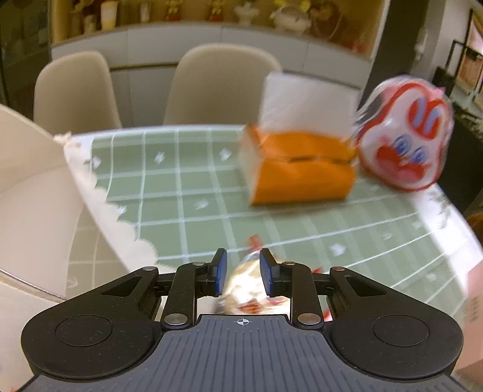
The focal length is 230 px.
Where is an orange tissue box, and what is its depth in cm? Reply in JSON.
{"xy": [290, 166], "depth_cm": 24.6}
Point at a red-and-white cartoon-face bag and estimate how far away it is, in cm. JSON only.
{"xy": [404, 121], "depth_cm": 27.8}
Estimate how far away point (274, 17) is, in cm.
90.1
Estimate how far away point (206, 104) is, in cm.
73.5
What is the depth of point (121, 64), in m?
0.76
